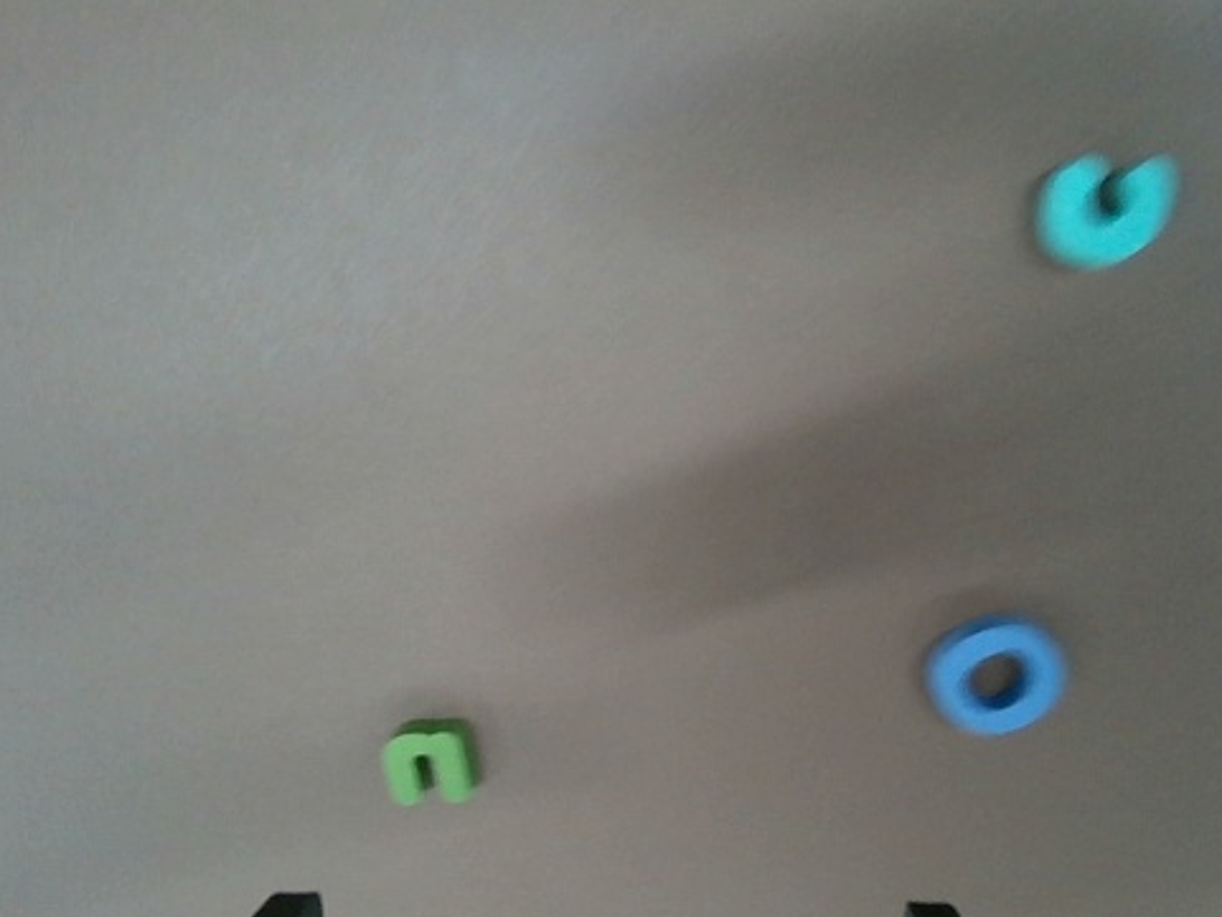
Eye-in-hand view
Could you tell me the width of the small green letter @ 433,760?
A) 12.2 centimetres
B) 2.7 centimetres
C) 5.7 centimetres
B)
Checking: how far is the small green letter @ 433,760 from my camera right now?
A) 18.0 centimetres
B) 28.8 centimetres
B)
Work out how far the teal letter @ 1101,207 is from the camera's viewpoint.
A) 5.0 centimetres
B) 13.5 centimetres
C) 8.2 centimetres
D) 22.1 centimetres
D)
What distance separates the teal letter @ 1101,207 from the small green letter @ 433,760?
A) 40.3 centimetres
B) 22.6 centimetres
B)
